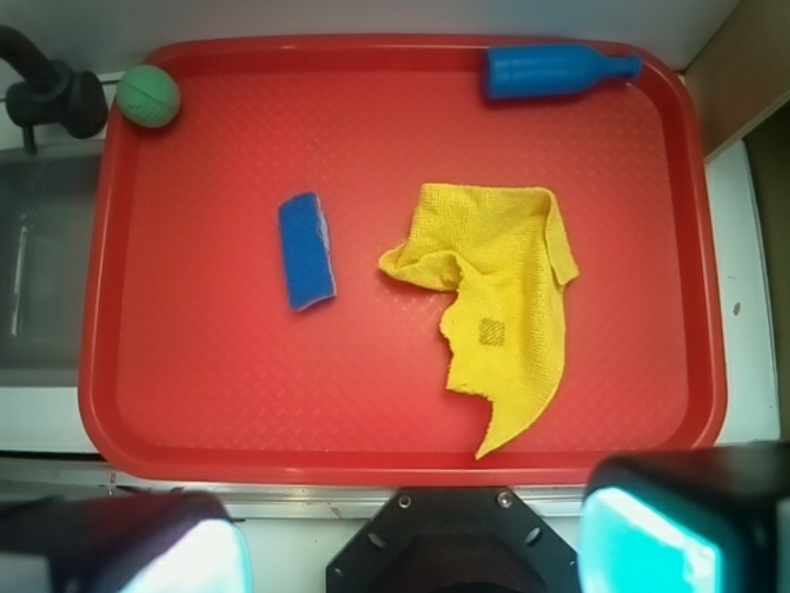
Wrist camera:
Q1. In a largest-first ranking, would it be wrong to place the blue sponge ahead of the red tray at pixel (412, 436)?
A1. yes

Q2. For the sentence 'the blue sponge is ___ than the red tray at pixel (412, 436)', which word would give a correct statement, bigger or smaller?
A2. smaller

